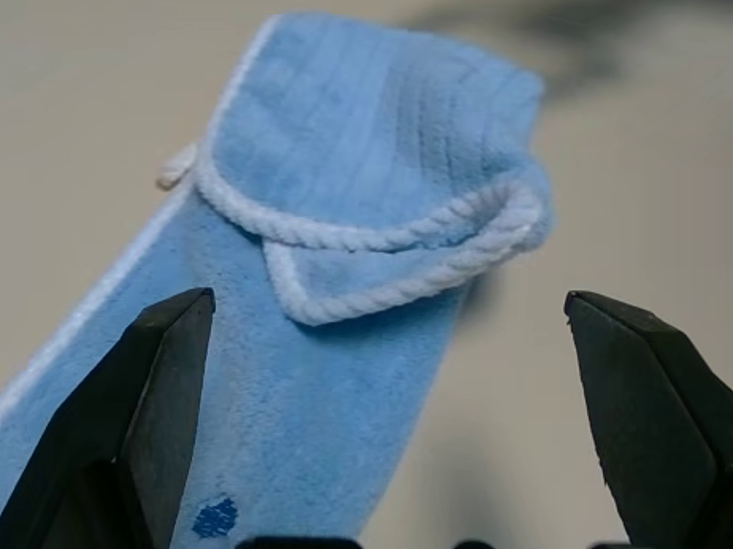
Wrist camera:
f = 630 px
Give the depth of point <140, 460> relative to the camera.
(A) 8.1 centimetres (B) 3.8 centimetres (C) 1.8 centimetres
(A) 8.1 centimetres
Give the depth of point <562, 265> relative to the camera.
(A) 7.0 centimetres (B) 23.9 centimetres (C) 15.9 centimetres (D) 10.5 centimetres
(B) 23.9 centimetres
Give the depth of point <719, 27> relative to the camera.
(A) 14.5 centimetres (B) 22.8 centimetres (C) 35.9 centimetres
(C) 35.9 centimetres
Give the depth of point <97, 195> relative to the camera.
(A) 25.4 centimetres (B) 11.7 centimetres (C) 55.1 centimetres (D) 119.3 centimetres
(A) 25.4 centimetres
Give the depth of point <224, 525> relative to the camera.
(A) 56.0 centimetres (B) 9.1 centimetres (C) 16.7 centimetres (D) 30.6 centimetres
(C) 16.7 centimetres
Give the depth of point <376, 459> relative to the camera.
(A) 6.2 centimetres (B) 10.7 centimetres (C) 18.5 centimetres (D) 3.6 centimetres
(C) 18.5 centimetres
